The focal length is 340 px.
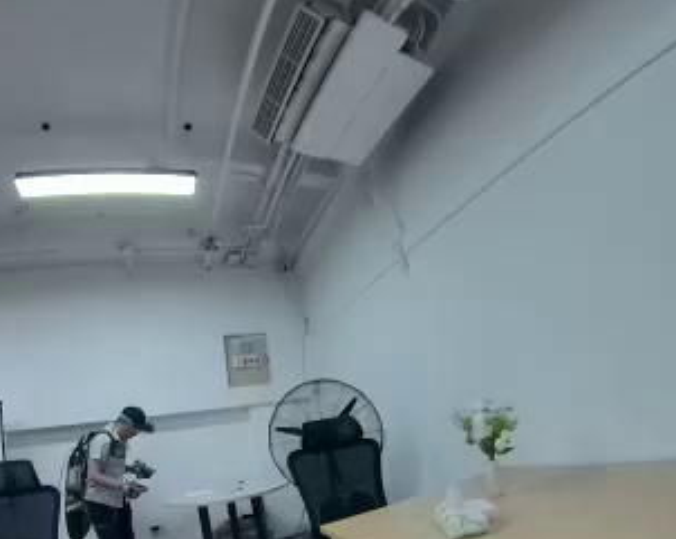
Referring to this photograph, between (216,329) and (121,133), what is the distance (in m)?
1.982

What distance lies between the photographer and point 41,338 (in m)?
2.562

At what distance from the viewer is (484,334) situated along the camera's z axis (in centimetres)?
162.0

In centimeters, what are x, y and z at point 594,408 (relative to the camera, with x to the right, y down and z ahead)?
(101.2, 46.6, 105.0)

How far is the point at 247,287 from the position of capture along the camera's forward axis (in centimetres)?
374.8

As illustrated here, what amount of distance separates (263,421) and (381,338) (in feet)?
5.434

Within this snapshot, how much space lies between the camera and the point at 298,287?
13.017 feet

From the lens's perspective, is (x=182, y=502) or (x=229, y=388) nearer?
(x=182, y=502)

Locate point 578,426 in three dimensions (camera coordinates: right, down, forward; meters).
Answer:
(0.989, 0.561, 1.086)

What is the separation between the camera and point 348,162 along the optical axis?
2458 mm

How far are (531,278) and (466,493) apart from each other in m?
0.972

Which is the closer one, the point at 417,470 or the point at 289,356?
the point at 417,470

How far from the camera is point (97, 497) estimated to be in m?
1.790

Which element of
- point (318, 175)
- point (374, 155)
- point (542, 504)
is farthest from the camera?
point (318, 175)

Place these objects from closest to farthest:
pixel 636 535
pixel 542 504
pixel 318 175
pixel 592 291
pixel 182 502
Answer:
pixel 636 535 → pixel 542 504 → pixel 592 291 → pixel 182 502 → pixel 318 175

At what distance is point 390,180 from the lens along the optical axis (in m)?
2.526

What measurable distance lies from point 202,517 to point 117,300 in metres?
2.243

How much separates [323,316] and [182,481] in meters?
2.128

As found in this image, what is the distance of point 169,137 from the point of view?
2.447m

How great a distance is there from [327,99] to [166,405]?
280.4cm

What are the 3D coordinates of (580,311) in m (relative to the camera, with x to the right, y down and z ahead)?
(0.966, 0.110, 1.192)

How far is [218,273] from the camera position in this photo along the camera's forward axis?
12.045 ft

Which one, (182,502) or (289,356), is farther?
(289,356)
